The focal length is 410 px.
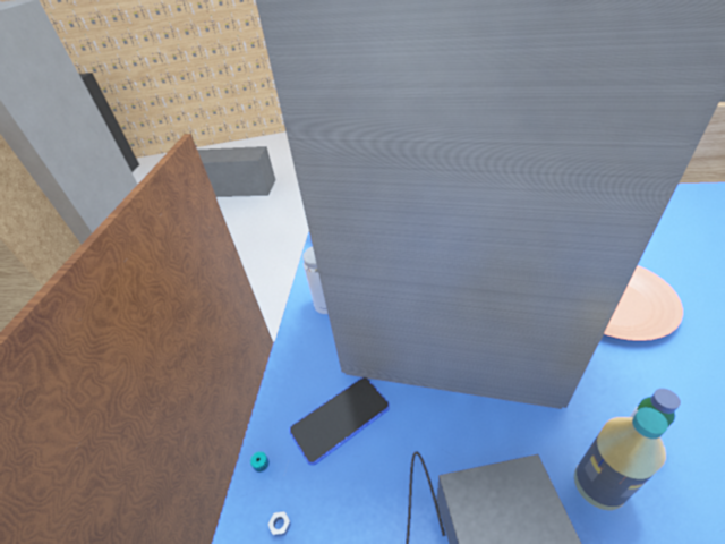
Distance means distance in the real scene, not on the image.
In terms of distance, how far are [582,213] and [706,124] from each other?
116 mm

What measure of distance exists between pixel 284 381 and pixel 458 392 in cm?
30.9

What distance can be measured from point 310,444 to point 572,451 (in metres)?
0.40

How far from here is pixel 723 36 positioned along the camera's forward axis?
29.2 centimetres

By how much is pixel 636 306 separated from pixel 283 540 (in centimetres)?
74.1

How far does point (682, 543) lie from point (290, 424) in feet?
1.83

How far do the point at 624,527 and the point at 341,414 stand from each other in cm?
41.6

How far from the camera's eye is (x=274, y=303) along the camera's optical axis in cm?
220.0

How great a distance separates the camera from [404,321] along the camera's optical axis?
1.953 ft

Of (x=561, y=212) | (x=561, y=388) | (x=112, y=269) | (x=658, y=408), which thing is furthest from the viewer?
(x=112, y=269)

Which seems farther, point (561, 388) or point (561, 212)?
point (561, 388)

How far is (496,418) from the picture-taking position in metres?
0.65

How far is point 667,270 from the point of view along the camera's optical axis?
85.1cm

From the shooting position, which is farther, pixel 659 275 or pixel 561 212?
pixel 659 275

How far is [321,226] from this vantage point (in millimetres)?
507

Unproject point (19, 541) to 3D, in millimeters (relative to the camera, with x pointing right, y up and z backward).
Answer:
(-532, -417, -629)

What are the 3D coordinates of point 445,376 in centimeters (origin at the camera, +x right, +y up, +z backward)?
(13.7, -17.3, -66.9)

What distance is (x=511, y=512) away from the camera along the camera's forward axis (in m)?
0.48

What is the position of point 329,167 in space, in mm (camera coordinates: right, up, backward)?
(-37, 115, -445)

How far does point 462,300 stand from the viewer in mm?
538

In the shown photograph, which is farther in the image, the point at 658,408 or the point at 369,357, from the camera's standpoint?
the point at 369,357

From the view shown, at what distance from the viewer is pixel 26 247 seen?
60.93 inches

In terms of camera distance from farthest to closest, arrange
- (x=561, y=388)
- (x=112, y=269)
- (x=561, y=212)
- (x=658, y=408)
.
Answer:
(x=112, y=269)
(x=561, y=388)
(x=658, y=408)
(x=561, y=212)
